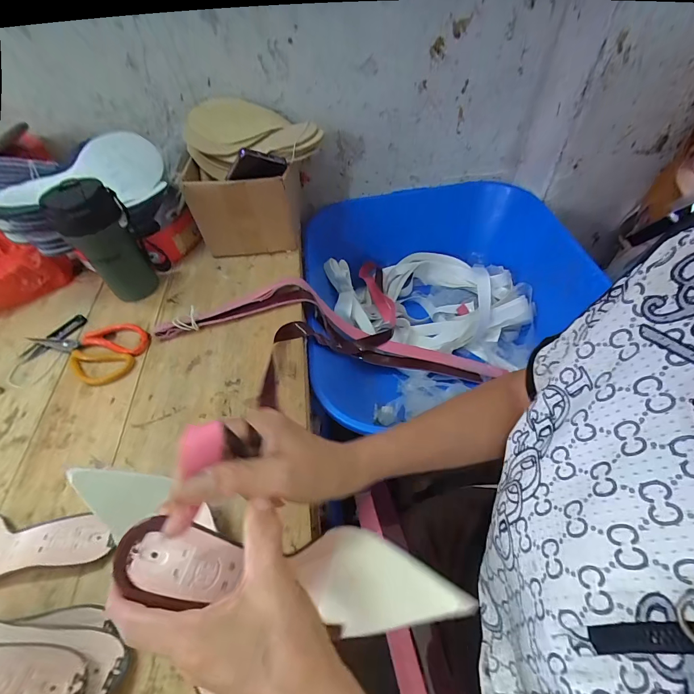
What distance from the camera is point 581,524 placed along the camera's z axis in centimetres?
19.9

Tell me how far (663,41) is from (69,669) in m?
1.097

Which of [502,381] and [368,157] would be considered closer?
[502,381]

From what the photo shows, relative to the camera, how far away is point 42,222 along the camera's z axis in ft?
1.799

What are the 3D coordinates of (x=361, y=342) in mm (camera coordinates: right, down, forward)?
(28, -9, 697)

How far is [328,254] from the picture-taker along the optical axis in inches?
39.44

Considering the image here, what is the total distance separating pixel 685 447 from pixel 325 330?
1.676 ft

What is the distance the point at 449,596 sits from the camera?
25.4cm

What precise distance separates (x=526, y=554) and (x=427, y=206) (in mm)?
841

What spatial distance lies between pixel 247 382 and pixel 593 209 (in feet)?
2.770

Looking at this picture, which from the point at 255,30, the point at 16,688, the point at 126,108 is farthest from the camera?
the point at 126,108

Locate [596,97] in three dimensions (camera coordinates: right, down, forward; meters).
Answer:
(0.447, -0.447, 0.643)

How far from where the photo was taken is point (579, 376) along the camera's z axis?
0.785ft

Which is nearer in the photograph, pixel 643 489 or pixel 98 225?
pixel 643 489

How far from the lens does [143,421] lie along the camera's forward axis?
46.8 cm

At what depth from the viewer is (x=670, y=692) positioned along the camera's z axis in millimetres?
148

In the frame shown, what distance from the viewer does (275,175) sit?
22.21 inches

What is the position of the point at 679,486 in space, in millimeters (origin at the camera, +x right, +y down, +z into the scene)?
(162, 68, 174)

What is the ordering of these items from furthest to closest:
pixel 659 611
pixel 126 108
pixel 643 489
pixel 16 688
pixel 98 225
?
pixel 126 108 → pixel 98 225 → pixel 16 688 → pixel 643 489 → pixel 659 611

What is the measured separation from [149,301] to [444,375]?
542 millimetres

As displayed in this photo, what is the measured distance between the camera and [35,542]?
0.368 m

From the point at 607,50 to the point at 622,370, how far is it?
68.7cm

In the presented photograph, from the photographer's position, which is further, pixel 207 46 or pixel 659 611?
pixel 207 46
